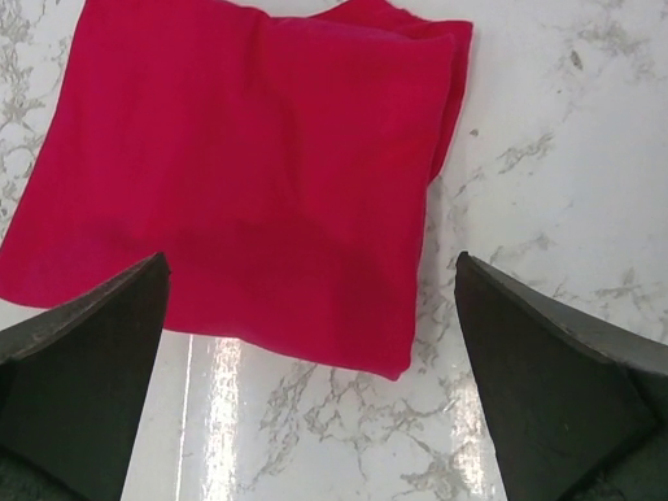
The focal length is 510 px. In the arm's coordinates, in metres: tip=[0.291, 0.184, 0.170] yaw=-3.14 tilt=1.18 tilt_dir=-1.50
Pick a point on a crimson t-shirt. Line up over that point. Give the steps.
Crimson t-shirt: at (243, 171)
Where the gripper would land: (351, 308)
Offset right in the image ≈ -0.062 m
Offset up in the image ≈ 0.081 m
Image right, in the arm's axes = (cos(yaw), sin(yaw)) = (cos(-3.14), sin(-3.14)) = (-1.000, -0.002)
Image up, in the arm's axes = (-sin(yaw), cos(yaw)) = (0.002, -1.000)
Move = offset right × image right + offset up × image up = -0.062 × (-1.000, -0.002) + 0.081 × (0.002, -1.000) = (0.062, -0.081) m
Target = tip + move = (0.291, 0.184) + (0.062, -0.081) = (0.353, 0.103) m
Length of the move = √(0.062² + (-0.081)²) = 0.102 m
Already lined up (within 0.02 m)? 0.102 ≥ 0.02, so no
